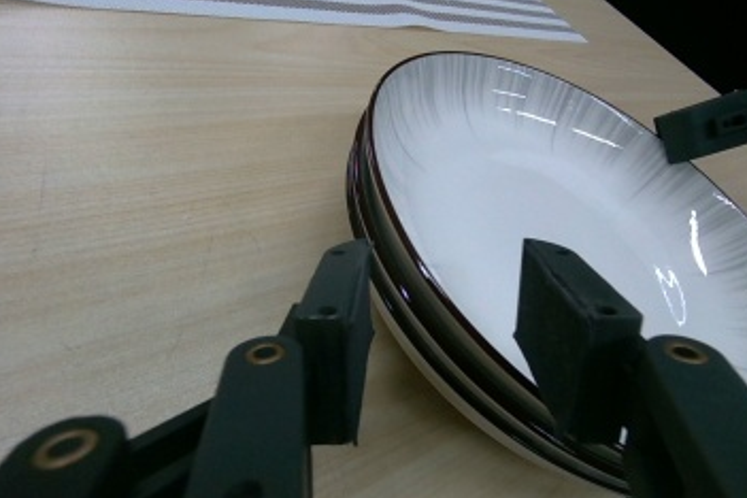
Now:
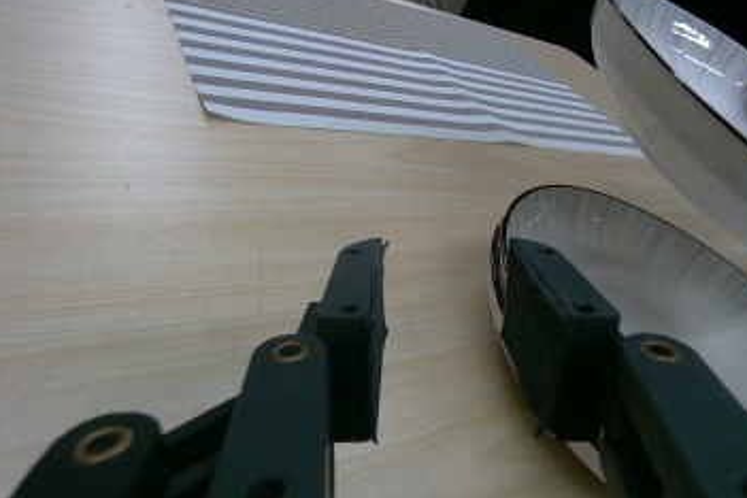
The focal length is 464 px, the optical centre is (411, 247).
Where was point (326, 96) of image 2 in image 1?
out of view
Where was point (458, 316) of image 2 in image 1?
[326, 235]
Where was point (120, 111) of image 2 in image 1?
out of view
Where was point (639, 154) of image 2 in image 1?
[572, 38]
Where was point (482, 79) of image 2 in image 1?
out of view
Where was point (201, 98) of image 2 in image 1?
out of view
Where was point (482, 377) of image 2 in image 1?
hidden
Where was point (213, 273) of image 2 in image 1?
out of view
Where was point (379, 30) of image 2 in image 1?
out of view
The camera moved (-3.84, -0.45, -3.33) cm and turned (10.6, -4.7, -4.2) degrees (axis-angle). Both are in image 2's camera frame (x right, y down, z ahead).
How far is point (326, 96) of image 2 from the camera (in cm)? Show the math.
Same point in image 1: out of view, so can't triangulate
Depth ~ 30.4 cm
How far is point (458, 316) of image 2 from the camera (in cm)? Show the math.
Same point in image 1: (326, 235)
Lens distortion: small
Corrected for the turn = (326, 235) rotated by (-10.6, 4.7, 4.2) degrees = (362, 316)
Disparity in x = 362 - 458 = -96 px
Pixels from centre = 362 - 411 = -49 px
Depth = (focal length * move right - pixels from centre * move ahead) / disparity = (464 * (-3.84) - (-49) * (-3.33)) / (-96) = (-1781.76 - 163.17) / (-96) = -1944.93 / (-96) = 20.3 cm
